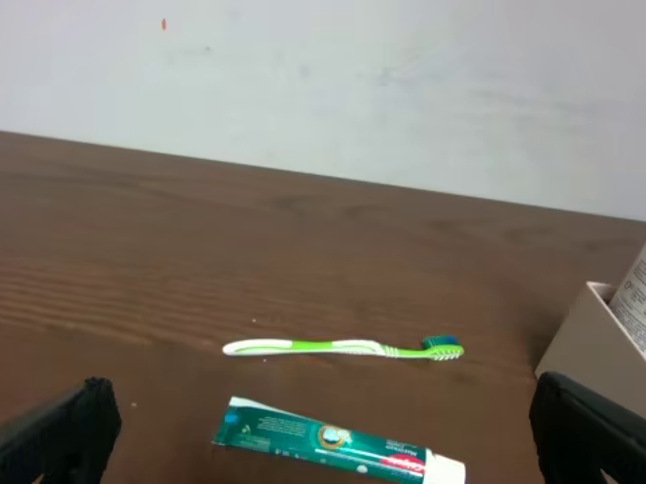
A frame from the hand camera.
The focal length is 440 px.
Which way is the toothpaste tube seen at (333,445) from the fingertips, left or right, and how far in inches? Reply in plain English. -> Approximately 0.4 in right.
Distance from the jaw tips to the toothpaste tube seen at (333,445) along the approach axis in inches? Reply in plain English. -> Still 4.1 in.
